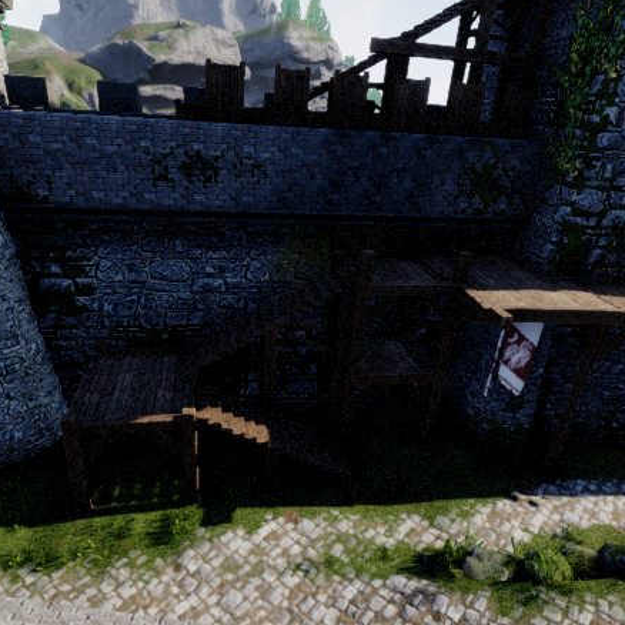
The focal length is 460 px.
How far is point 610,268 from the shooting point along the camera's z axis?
15.8 m

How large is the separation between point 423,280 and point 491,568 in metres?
7.94

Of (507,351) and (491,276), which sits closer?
(507,351)

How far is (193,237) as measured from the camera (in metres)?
15.1

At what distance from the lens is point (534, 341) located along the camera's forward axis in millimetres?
13531

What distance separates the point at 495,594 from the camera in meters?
10.2

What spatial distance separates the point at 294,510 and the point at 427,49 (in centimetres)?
1495

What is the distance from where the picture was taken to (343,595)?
10.6m

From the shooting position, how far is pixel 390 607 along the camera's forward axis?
10.2 metres

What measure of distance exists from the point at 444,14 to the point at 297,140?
6388 millimetres

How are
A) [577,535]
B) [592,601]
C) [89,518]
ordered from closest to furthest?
[592,601], [89,518], [577,535]

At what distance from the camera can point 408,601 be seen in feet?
33.8

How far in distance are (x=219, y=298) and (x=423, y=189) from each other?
8.00 m

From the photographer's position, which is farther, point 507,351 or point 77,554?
point 507,351

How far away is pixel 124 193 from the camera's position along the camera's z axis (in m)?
13.8

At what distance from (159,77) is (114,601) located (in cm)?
8427

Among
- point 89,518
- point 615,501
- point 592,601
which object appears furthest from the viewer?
point 615,501

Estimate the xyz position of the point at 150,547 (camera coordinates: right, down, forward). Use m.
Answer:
(-4.31, 6.23, 11.70)

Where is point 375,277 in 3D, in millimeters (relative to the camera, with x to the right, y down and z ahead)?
(1926, -1059, 14252)

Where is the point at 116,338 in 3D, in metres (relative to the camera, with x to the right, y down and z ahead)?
(-7.09, 0.97, 16.12)

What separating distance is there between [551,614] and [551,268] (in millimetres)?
10303

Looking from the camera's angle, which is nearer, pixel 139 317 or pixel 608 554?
pixel 608 554

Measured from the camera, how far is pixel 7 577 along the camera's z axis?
10.7 meters
